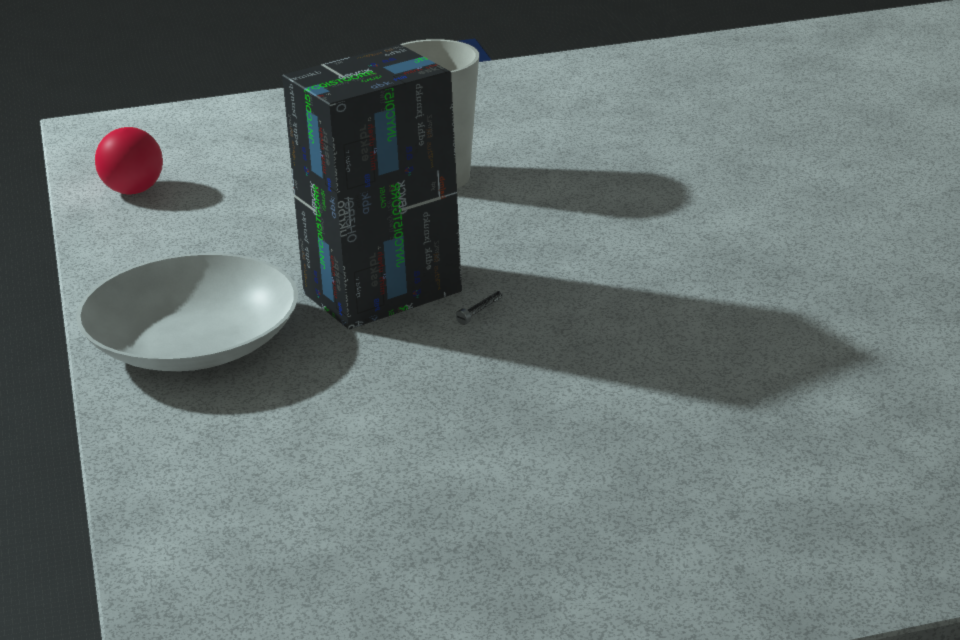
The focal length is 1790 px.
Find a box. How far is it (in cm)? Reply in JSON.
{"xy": [374, 183], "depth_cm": 126.2}
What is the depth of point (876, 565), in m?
1.035
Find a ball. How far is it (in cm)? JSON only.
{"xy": [128, 160], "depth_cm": 148.6}
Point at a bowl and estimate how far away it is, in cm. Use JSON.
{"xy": [187, 310], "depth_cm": 132.9}
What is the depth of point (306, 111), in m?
1.250
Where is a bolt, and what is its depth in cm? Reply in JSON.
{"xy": [467, 313], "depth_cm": 129.7}
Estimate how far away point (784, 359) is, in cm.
124.2
